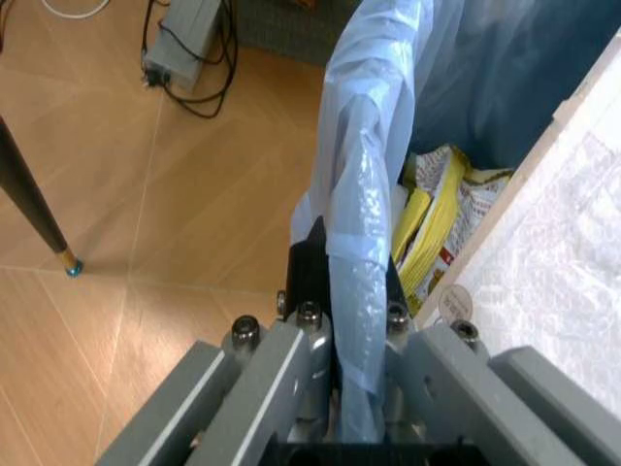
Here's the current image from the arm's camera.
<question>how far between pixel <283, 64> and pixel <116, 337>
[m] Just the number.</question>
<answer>0.794</answer>
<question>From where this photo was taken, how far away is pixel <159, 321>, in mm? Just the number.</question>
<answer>789</answer>
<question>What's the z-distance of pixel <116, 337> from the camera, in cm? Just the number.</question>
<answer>75.9</answer>
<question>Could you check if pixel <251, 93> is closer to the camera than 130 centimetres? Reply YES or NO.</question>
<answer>YES</answer>
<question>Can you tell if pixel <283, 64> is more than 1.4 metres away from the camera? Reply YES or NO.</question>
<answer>NO</answer>
